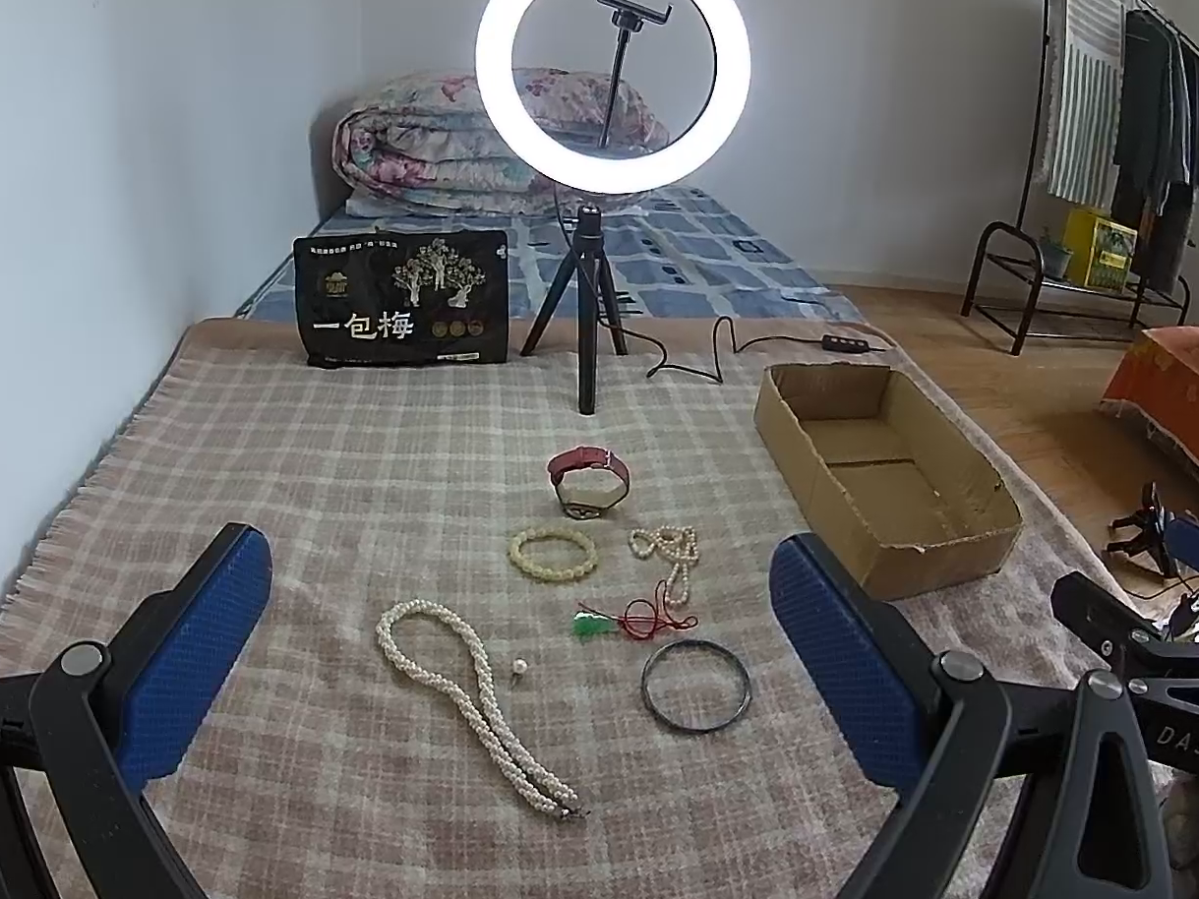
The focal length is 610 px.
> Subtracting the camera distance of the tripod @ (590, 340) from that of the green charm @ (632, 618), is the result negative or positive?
negative
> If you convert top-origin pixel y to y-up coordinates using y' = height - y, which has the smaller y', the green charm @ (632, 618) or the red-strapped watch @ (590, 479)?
the green charm
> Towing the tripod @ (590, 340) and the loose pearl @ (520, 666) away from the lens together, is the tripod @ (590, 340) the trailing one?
no
